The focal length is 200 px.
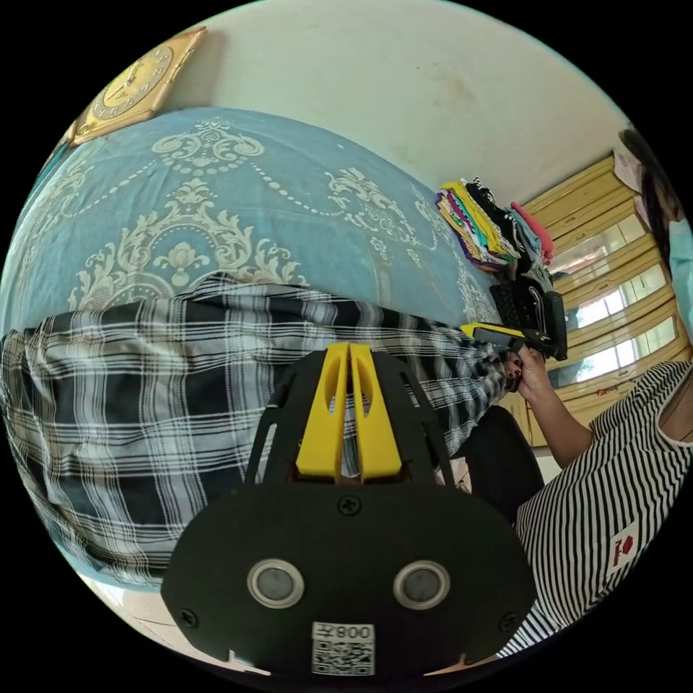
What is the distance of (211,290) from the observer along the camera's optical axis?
19.3 cm

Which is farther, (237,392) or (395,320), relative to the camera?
(395,320)

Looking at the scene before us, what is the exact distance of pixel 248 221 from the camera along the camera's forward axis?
0.886 feet

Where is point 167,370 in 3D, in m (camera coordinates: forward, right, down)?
(0.155, -0.184, 0.018)

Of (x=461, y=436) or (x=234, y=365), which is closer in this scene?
(x=234, y=365)

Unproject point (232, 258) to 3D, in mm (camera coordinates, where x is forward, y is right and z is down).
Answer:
(242, -168, -134)

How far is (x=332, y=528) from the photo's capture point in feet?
0.139

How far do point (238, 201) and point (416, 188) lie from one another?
0.941 m

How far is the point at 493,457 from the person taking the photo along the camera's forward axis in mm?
452

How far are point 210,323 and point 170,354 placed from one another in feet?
0.184

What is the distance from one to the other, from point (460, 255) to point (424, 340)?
668mm

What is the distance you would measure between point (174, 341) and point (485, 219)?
3.797ft

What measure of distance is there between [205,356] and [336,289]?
22.0 cm

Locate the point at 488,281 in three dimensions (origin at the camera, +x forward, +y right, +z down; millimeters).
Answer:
(963, 777, -407)

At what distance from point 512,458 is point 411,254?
64.3cm

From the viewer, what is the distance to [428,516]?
0.044m

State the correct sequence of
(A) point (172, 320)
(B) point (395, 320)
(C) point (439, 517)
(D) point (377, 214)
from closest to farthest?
(C) point (439, 517)
(A) point (172, 320)
(B) point (395, 320)
(D) point (377, 214)

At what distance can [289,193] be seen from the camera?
0.334 m

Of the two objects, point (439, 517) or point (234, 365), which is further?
point (234, 365)

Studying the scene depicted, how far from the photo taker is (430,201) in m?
0.858

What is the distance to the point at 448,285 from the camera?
591mm

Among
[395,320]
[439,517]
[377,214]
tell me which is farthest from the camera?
[377,214]

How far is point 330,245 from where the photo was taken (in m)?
0.349
